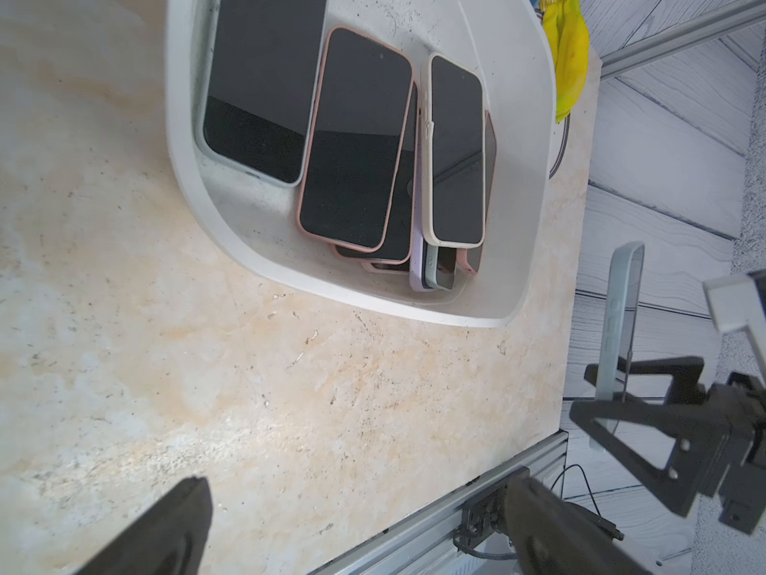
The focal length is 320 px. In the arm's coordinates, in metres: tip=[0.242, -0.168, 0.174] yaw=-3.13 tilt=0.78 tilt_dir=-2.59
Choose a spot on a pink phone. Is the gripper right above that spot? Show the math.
Pink phone: pixel (368, 73)
Spot straight below the gripper: (195, 365)
Error right in the image: about 0.126 m
Error up in the image: about 0.203 m
Image right, in the arm's axes = (cos(yaw), sin(yaw)) = (cos(-3.13), sin(-3.13)) = (-1.000, -0.012)
Image up, in the arm's axes = (-sin(yaw), cos(yaw)) = (0.012, -1.000)
Move = error right * image right + error up * image up = 0.126 * (-1.000, -0.012) + 0.203 * (0.012, -1.000) = (-0.124, -0.205) m
Target = tip + move = (0.242, -0.168) + (-0.124, -0.205) = (0.118, -0.373) m
Distance to move = sqrt((-0.124)^2 + (-0.205)^2) = 0.240 m
Lined up (within 0.02 m)? 0.240 >= 0.02, so no
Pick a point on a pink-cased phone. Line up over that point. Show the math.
Pink-cased phone: pixel (361, 248)
Spot straight below the gripper: (195, 365)
Error right in the image: about 0.124 m
Error up in the image: about 0.076 m
Image right, in the arm's axes = (cos(yaw), sin(yaw)) = (cos(-3.13), sin(-3.13)) = (-1.000, -0.012)
Image up, in the arm's axes = (-sin(yaw), cos(yaw)) = (0.012, -1.000)
Move = error right * image right + error up * image up = 0.124 * (-1.000, -0.012) + 0.076 * (0.012, -1.000) = (-0.123, -0.077) m
Target = tip + move = (0.242, -0.168) + (-0.123, -0.077) = (0.119, -0.245) m
Distance to move = sqrt((-0.123)^2 + (-0.077)^2) = 0.145 m
Lined up already (within 0.02 m)? 0.145 >= 0.02, so no
